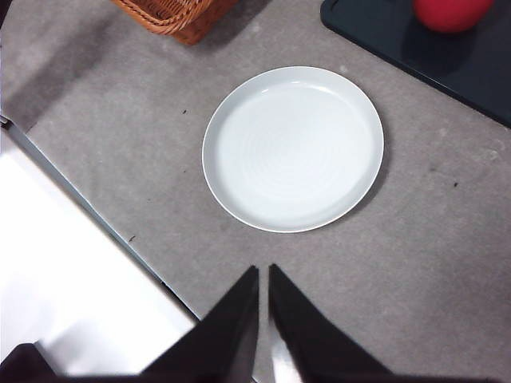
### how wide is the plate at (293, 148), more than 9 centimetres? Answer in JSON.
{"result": true}

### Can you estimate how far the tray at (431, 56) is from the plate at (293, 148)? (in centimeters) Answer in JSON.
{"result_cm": 17.4}

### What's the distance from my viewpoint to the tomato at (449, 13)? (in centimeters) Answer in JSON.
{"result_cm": 34.2}

